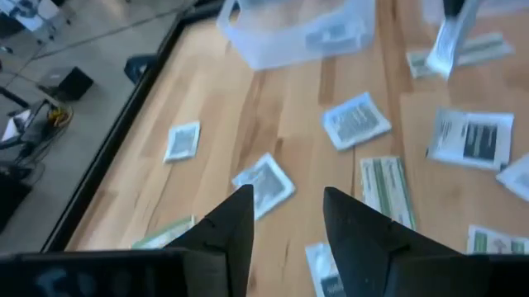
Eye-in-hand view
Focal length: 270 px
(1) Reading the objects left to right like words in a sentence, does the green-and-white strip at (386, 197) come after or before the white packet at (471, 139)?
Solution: before
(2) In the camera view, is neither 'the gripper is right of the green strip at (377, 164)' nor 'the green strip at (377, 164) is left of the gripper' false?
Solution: no
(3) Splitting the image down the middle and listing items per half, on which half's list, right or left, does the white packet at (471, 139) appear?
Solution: right
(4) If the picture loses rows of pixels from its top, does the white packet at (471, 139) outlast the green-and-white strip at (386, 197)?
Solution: no
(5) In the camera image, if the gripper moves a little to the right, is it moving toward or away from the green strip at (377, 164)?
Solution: toward
